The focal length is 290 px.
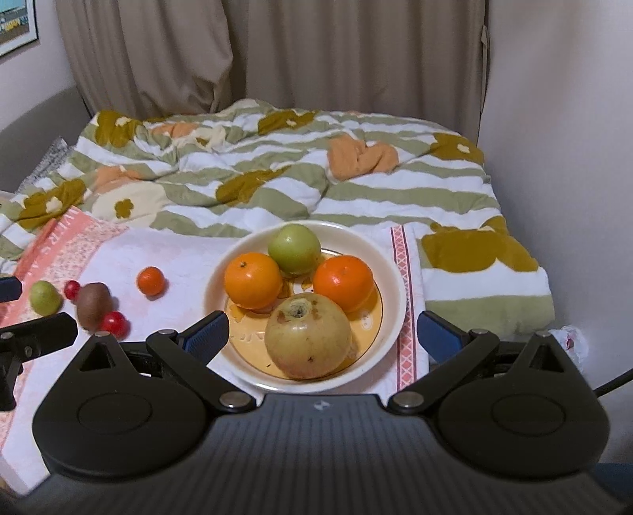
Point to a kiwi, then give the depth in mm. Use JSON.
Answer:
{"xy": [93, 305], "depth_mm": 268}

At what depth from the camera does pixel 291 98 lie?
4.338 ft

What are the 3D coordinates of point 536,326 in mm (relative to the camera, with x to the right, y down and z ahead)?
(367, 141, 386)

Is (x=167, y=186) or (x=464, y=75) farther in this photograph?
(x=464, y=75)

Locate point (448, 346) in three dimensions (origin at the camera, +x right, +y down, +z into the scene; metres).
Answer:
(0.048, 0.039, 0.099)

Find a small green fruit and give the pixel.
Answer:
(44, 297)

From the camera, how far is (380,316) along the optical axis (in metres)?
0.284

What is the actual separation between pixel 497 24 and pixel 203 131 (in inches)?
49.15

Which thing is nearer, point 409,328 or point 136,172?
point 409,328

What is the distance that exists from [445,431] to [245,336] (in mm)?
257

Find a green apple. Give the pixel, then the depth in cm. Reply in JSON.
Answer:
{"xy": [294, 249], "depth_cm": 30.1}

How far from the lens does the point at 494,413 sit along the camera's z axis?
0.046 m

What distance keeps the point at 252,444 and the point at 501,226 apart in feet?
2.198

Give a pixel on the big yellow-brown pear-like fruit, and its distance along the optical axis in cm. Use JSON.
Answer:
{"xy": [307, 336], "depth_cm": 21.3}

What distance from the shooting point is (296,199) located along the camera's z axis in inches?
27.82

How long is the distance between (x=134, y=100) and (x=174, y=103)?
0.293 meters

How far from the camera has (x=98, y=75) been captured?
3.613ft

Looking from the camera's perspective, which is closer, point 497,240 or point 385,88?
point 497,240

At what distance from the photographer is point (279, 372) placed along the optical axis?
0.802 feet

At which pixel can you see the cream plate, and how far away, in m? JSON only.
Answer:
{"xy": [392, 277], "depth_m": 0.291}

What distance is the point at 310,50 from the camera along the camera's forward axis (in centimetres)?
112.3

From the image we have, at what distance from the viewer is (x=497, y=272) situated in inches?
16.66
